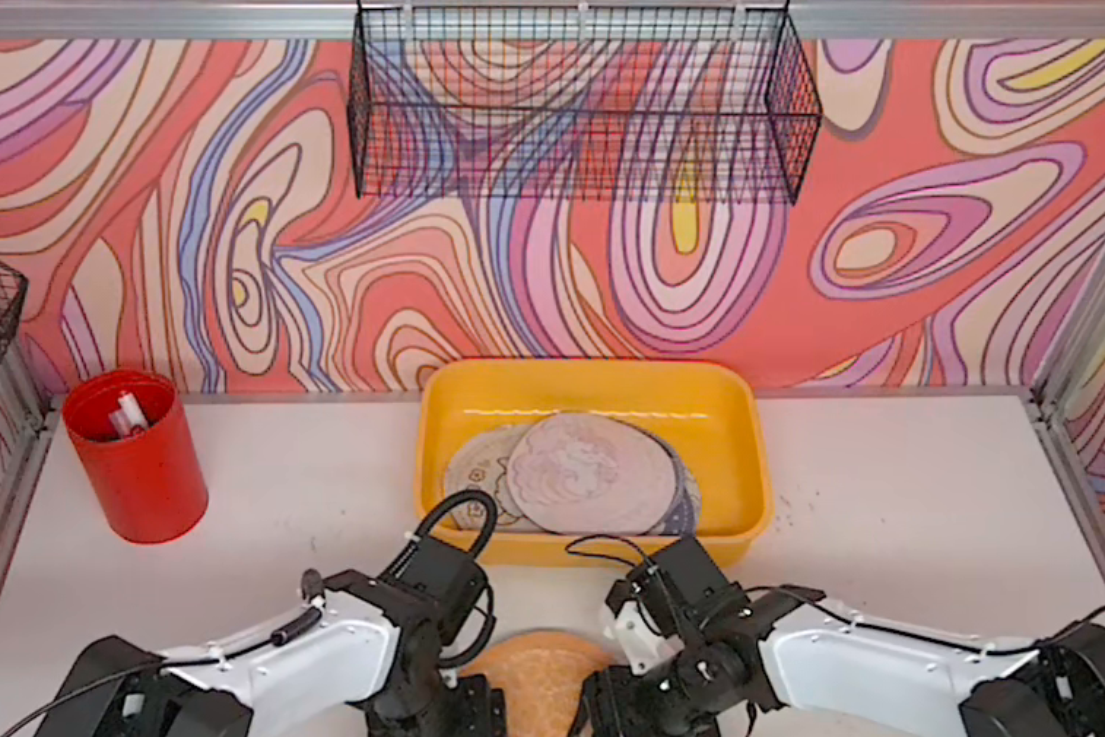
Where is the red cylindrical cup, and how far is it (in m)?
(135, 434), 1.017 m
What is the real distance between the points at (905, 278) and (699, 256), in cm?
22.9
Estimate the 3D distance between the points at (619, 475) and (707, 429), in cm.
12.5
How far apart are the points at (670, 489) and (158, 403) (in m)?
0.524
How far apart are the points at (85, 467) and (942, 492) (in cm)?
88.6
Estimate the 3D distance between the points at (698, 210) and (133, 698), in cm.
78.6
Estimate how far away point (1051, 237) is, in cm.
111.6
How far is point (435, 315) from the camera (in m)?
1.183
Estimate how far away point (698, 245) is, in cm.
112.4
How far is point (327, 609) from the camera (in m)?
0.671
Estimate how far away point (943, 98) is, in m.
1.001
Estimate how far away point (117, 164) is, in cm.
103.9
